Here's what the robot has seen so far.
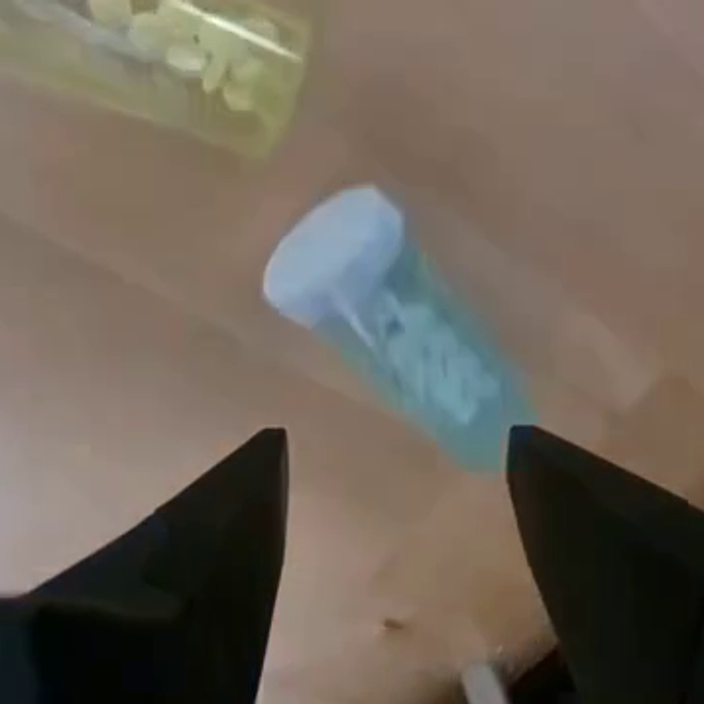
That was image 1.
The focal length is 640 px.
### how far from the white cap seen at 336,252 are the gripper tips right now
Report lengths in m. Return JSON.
{"estimate_m": 0.038}

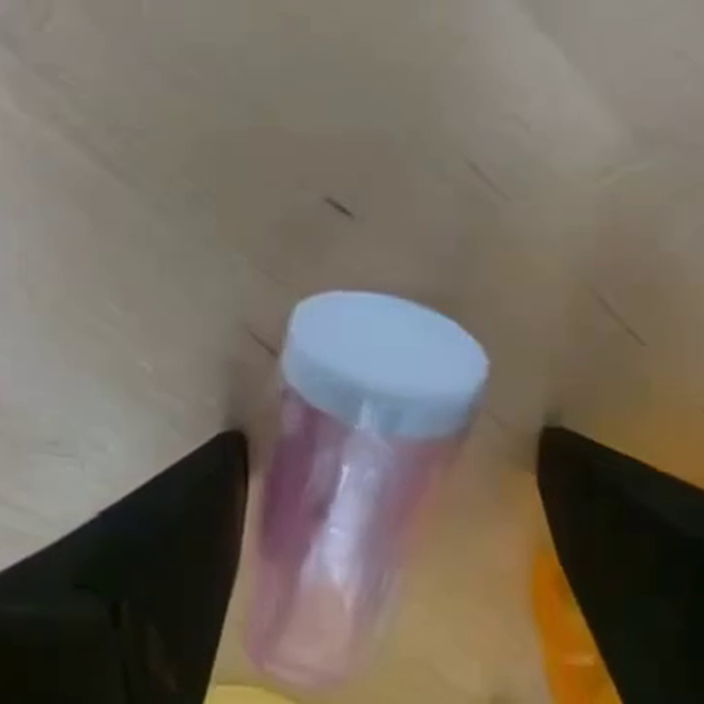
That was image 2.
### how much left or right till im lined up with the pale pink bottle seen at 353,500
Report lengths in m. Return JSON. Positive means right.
{"right_m": -0.009}

